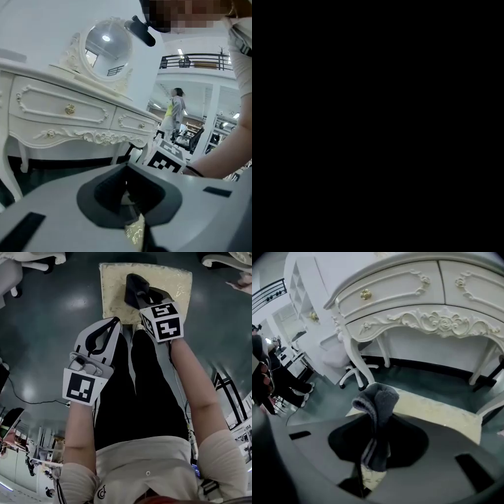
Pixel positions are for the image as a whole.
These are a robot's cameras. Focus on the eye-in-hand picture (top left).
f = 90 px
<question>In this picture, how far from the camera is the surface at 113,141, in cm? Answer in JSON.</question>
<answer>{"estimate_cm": 45.4}</answer>
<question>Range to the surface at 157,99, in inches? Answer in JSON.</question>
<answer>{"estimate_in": 200.6}</answer>
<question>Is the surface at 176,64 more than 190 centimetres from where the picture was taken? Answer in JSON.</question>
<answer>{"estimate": true}</answer>
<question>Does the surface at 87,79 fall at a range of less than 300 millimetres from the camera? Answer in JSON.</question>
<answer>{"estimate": false}</answer>
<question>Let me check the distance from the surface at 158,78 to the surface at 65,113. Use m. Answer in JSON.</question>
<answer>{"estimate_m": 3.734}</answer>
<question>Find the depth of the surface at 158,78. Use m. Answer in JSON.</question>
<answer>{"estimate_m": 3.087}</answer>
